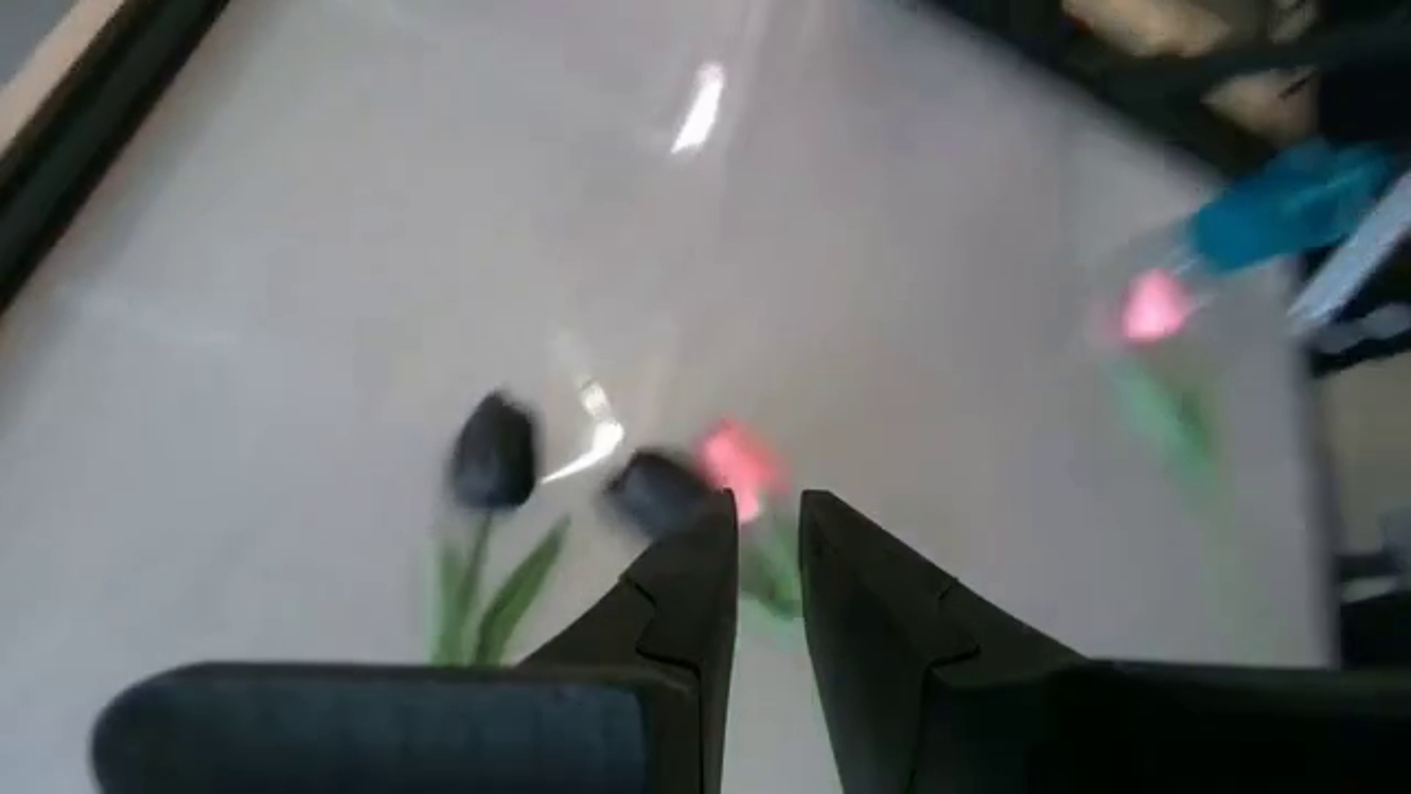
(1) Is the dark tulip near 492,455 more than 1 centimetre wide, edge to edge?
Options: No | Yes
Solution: Yes
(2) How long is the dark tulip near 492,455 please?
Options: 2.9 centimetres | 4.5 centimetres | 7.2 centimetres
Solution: 4.5 centimetres
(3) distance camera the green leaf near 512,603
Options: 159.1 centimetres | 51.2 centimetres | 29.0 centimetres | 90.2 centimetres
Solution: 29.0 centimetres
